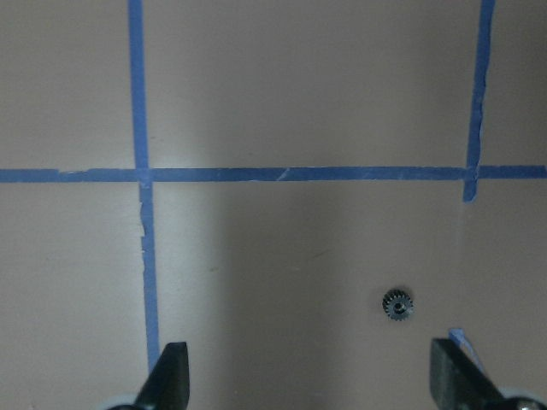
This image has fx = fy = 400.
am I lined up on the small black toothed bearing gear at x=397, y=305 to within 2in no
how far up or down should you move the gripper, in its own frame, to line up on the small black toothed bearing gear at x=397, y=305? down 37mm
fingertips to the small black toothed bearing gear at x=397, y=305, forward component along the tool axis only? 147mm
